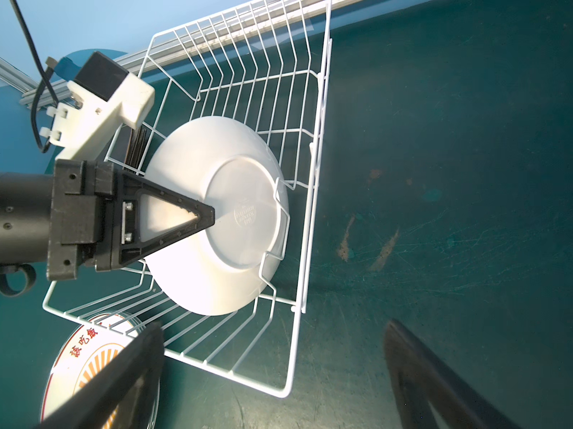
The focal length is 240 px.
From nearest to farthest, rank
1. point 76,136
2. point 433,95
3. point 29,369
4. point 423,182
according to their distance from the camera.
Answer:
point 76,136
point 423,182
point 433,95
point 29,369

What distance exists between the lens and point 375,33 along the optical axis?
1.297 ft

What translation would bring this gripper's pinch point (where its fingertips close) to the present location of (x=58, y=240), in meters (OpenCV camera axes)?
(-0.126, -0.029, 0.036)

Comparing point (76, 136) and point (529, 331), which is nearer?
point (76, 136)

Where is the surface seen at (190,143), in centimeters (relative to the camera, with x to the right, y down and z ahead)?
(-9.1, -6.3, 21.6)

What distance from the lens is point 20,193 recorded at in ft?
0.449

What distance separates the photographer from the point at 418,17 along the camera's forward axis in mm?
379

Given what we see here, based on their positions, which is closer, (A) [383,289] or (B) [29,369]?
(A) [383,289]

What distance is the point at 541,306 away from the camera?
25.0cm

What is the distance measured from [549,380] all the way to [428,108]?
287mm

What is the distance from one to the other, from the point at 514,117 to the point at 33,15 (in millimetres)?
868

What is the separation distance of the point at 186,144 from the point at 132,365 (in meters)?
0.182

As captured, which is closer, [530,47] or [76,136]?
[76,136]

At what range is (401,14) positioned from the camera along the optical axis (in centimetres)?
39.0

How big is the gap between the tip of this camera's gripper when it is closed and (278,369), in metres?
0.239

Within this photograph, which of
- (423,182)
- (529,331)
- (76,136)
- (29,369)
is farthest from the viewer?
(29,369)

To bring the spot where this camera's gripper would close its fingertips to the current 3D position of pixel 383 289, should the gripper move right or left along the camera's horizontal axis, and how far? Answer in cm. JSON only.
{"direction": "right", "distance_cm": 11.8}

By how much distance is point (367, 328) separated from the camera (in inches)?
11.23

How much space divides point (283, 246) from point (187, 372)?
20.8 centimetres

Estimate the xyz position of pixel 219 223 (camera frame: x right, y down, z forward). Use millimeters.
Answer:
(-62, 7, 217)

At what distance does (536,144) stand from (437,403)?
0.340 metres

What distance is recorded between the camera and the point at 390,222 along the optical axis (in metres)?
0.308

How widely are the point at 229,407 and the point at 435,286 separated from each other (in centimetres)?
27.3

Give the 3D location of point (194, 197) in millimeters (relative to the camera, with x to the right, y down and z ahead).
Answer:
(-81, -15, 204)

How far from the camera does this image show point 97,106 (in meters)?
0.161

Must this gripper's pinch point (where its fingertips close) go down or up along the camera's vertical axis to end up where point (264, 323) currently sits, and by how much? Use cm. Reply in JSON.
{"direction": "down", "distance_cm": 8.6}

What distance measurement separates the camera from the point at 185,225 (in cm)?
18.8
